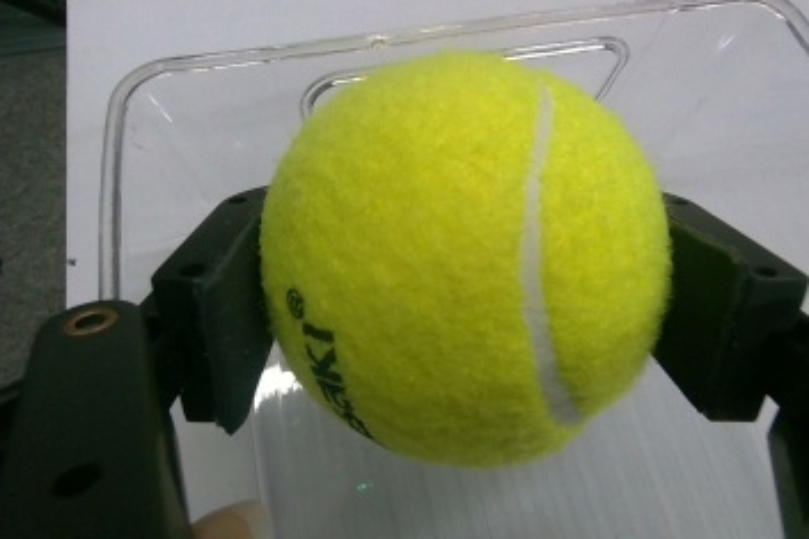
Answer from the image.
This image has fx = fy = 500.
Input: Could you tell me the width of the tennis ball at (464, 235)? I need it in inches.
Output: That'd be about 2.1 inches.
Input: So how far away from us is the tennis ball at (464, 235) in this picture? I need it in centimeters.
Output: Somewhere near 5.0 centimeters.
